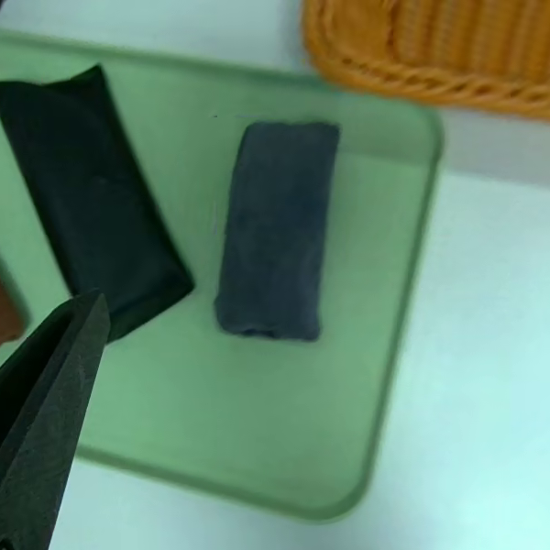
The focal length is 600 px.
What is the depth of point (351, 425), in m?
0.372
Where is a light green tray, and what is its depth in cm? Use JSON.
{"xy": [233, 415], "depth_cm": 38.5}
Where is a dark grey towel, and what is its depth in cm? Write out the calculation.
Position in the image: (281, 180)
Opposite edges: (266, 337), (287, 124)
Apparent span = sqrt((287 - 266)**2 + (337 - 124)**2) = 214 px
Physical span ~ 12.2 cm
Distance from the camera = focal length * physical span / apparent span = 600 * 12.2 / 214 = 34.2 cm
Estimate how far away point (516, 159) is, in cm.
36.1
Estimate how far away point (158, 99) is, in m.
0.398
